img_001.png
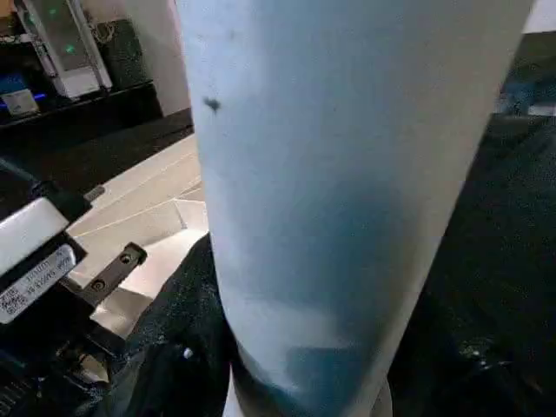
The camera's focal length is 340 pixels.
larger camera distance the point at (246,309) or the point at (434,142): the point at (246,309)
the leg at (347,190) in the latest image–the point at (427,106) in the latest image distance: 14 mm
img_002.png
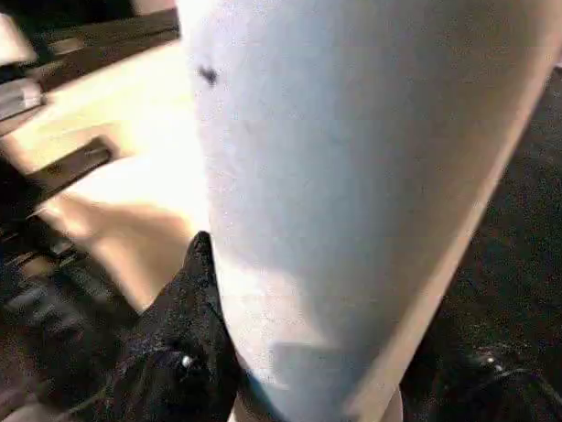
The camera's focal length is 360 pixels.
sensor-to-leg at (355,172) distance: 42 mm
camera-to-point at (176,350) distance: 63 mm
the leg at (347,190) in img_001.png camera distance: 46 mm
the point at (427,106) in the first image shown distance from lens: 41 mm
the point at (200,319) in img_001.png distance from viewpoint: 70 mm
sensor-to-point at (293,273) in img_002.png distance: 53 mm
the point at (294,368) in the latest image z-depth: 67 mm
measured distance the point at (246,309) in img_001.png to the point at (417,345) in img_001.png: 40 mm
